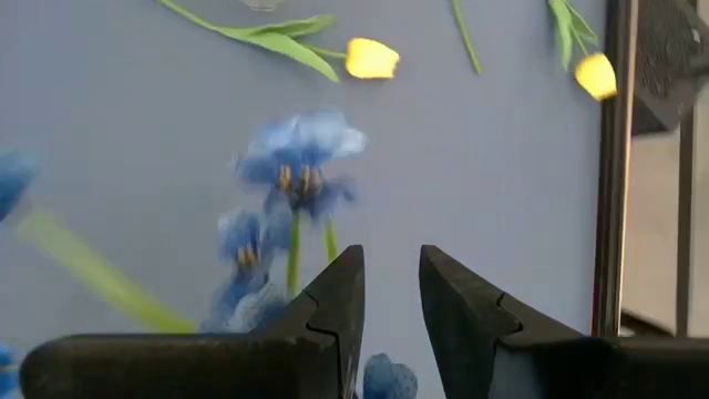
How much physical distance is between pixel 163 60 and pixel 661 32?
3.276 ft

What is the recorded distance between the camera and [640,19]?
30.40 inches

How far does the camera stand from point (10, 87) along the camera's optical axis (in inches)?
11.97

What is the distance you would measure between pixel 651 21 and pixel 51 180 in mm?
1094

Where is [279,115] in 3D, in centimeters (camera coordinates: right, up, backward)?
(-8.0, 8.7, -35.6)

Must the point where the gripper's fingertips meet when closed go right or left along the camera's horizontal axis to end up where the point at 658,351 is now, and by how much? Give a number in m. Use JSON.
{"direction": "right", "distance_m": 0.019}

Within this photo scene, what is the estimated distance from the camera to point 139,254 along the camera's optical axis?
33.8 centimetres

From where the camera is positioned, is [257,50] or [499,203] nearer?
[257,50]

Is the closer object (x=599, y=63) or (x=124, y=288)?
(x=124, y=288)

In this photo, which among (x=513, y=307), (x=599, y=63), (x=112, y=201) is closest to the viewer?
(x=513, y=307)

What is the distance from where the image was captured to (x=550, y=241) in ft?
1.44

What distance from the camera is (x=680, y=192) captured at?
5.171 feet

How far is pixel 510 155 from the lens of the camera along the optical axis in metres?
0.42

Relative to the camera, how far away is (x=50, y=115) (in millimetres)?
312

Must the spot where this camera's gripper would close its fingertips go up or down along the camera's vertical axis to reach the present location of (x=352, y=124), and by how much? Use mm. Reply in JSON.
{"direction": "up", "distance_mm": 100}

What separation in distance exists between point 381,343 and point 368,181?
0.596ft

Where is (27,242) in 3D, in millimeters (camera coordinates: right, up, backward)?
(-297, -35, -317)

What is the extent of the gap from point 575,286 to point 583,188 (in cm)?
12.4

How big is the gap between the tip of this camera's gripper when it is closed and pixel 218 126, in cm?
29.2

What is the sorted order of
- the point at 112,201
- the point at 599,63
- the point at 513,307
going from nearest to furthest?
the point at 513,307, the point at 112,201, the point at 599,63

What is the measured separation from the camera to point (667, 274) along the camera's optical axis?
5.155 ft

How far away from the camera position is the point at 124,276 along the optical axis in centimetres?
33.7

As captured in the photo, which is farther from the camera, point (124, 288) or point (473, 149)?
point (473, 149)

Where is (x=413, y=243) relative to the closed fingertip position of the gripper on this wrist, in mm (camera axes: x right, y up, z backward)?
(49, -26, -290)

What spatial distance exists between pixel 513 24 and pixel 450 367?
43.1cm

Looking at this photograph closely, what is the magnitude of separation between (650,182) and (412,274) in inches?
65.42

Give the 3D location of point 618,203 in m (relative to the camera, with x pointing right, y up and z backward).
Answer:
(0.320, 0.000, -0.439)
